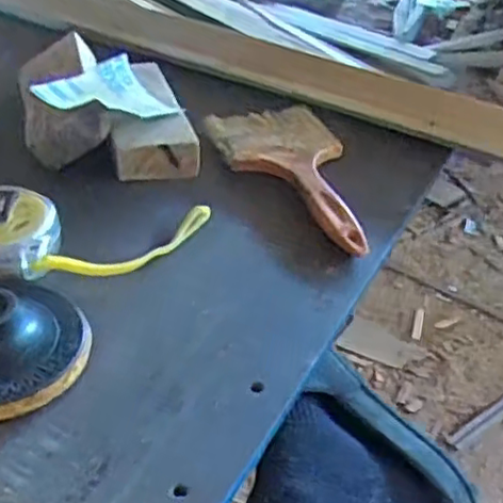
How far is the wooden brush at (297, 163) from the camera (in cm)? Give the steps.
Opposite edges: (203, 121), (367, 242)
Real span across the view ≈ 14.8 cm
Apparent span = √((367 - 203)² + (242 - 121)²) = 204 px
Focal length ≈ 710 px
Distance from the camera = focal length × real span / apparent span = 710 × 14.8 / 204 = 51.5 cm
